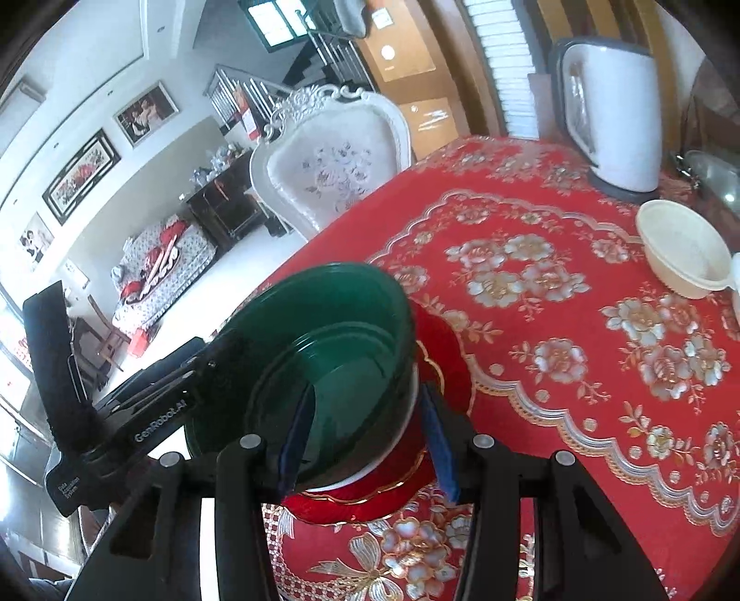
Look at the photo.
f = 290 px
camera range to pixel (403, 157) (cm) = 75.2
camera range to pixel (355, 128) (cm) = 68.3
camera range to pixel (289, 186) (cm) = 74.3
